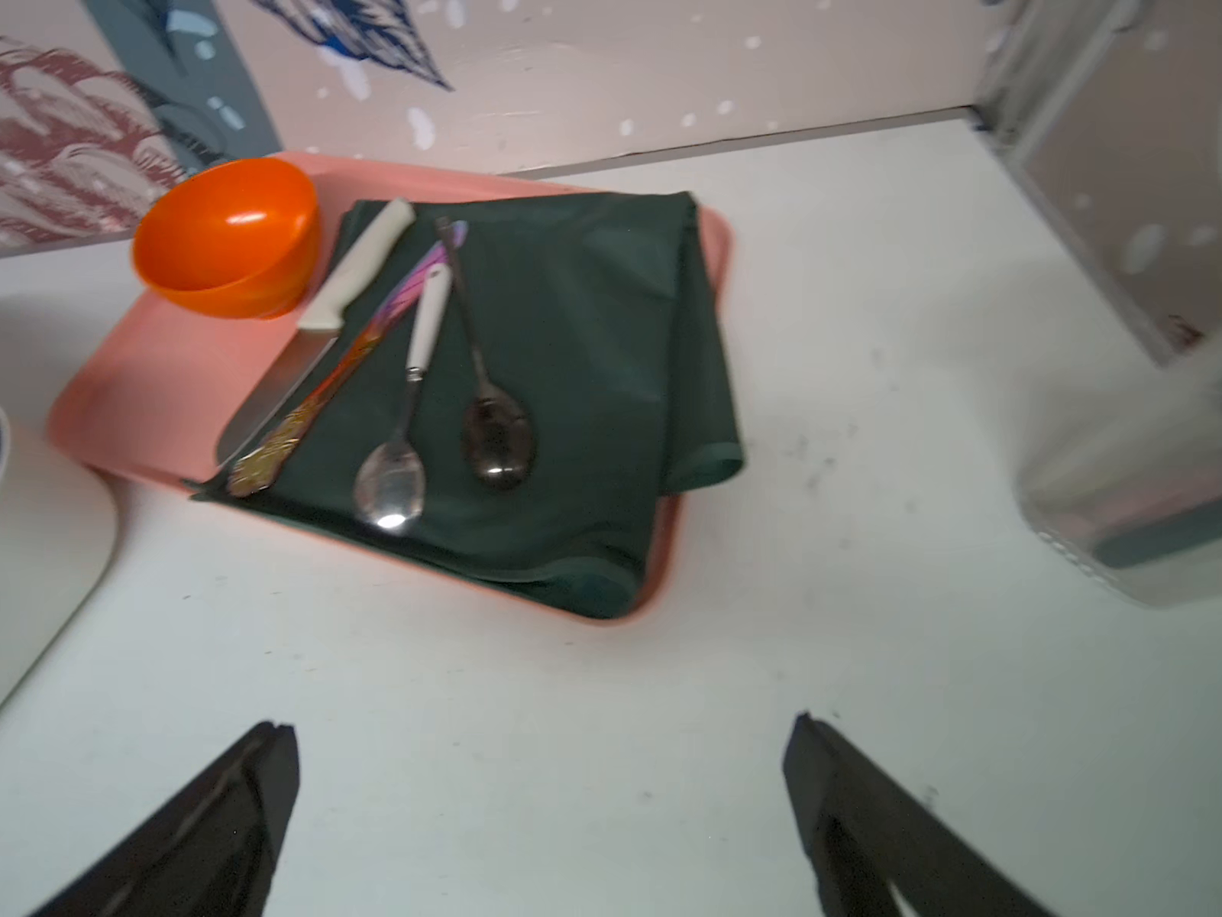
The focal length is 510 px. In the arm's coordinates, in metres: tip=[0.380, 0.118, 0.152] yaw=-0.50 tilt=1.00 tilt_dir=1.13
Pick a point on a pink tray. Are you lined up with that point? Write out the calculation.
Pink tray: at (143, 409)
Where the gripper would land if it went straight down: (565, 763)
Gap right in the picture ≈ -0.261 m
Gap up in the picture ≈ 0.178 m
Picture right, in the arm's axes = (cos(yaw), sin(yaw)) = (cos(-0.50), sin(-0.50)) = (0.878, -0.479)
Picture up, in the arm's axes = (-sin(yaw), cos(yaw)) = (0.479, 0.878)
Move = gap right × picture right + gap up × picture up = -0.261 × (0.878, -0.479) + 0.178 × (0.479, 0.878) = (-0.144, 0.281) m
New position = tip + move = (0.380, 0.118) + (-0.144, 0.281) = (0.236, 0.399) m
Length of the move = √((-0.144)² + 0.281²) = 0.316 m
Lined up (within 0.02 m)? 0.316 ≥ 0.02, so no
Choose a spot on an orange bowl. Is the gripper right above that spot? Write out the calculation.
Orange bowl: at (224, 250)
Where the gripper would land if it went straight down: (565, 763)
Gap right in the picture ≈ -0.217 m
Gap up in the picture ≈ 0.271 m
Picture right, in the arm's axes = (cos(yaw), sin(yaw)) = (cos(-0.50), sin(-0.50)) = (0.878, -0.479)
Picture up, in the arm's axes = (-sin(yaw), cos(yaw)) = (0.479, 0.878)
Move = gap right × picture right + gap up × picture up = -0.217 × (0.878, -0.479) + 0.271 × (0.479, 0.878) = (-0.061, 0.342) m
New position = tip + move = (0.380, 0.118) + (-0.061, 0.342) = (0.319, 0.460) m
Length of the move = √((-0.061)² + 0.342²) = 0.347 m
Lined up (within 0.02 m)? 0.347 ≥ 0.02, so no
